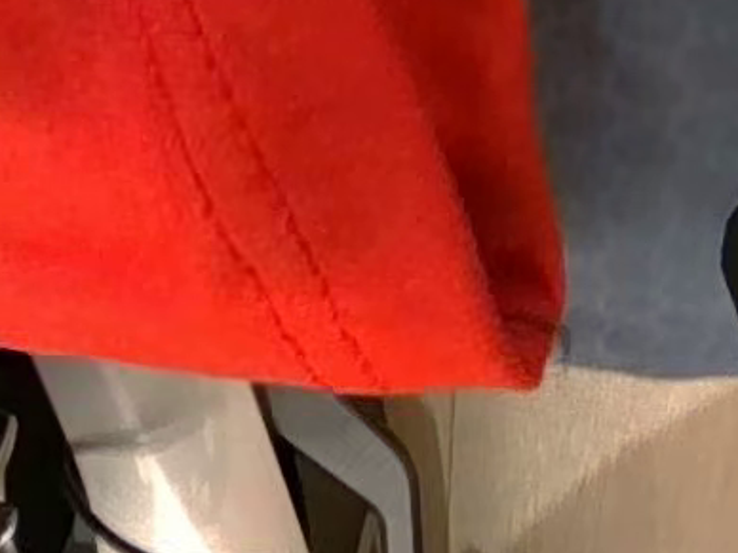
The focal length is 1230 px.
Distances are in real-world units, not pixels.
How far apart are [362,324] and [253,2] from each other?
3.9cm

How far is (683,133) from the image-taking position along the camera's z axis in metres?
0.127

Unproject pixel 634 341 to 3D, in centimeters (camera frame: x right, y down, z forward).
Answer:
(3.0, 0.8, 15.3)

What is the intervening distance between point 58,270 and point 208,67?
39mm

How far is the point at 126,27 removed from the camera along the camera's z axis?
122 millimetres

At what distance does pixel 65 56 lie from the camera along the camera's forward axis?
125 millimetres

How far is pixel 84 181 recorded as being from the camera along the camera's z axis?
5.30 inches

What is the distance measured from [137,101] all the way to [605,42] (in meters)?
0.046

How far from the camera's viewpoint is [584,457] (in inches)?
30.11

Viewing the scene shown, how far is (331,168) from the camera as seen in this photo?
4.97 inches

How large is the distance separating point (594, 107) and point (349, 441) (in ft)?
1.499

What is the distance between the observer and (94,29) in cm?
12.3

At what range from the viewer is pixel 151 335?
0.150 meters

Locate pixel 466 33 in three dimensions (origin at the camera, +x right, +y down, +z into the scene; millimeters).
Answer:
(9, -23, 122)

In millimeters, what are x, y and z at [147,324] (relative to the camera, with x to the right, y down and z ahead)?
(-27, 6, 148)

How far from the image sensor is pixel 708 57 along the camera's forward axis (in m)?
0.119
